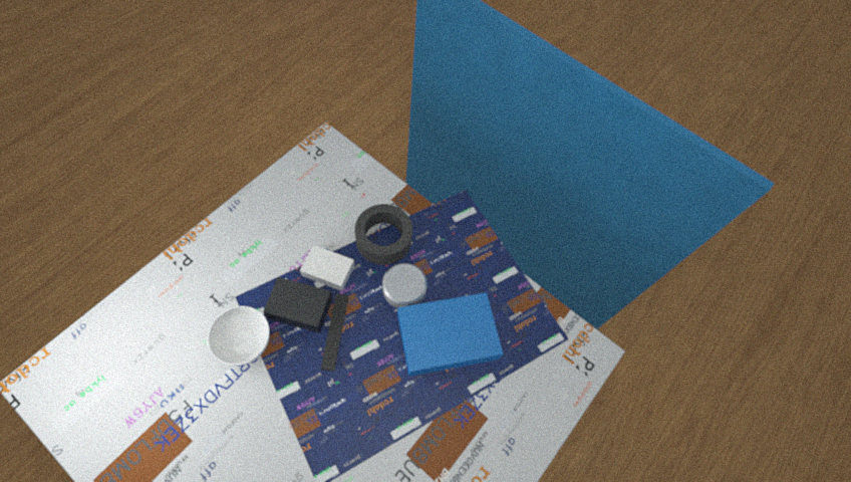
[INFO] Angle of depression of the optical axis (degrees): 63°
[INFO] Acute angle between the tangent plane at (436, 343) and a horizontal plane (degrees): 0°
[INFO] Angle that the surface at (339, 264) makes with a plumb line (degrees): 90°
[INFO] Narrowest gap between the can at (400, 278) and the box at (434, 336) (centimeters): 0.6 centimeters
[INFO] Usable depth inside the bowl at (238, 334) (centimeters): 4.9 centimeters
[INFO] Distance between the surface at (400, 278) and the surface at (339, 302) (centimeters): 12.5 centimeters
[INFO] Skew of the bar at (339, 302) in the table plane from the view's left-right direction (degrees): 83°
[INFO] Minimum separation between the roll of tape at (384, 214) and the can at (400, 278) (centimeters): 1.7 centimeters
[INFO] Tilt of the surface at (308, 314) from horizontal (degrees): 0°
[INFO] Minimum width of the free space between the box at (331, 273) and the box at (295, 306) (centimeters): 2.2 centimeters
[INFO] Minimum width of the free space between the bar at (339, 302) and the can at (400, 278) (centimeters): 6.6 centimeters
